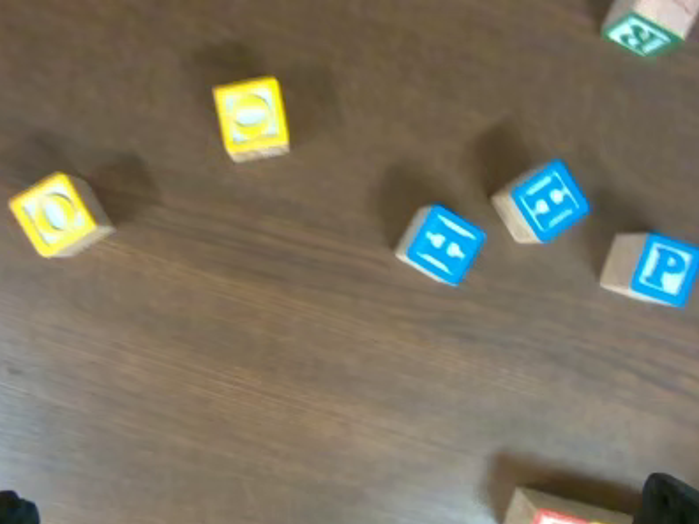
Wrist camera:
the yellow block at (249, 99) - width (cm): 3.1
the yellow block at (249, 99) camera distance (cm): 26.9
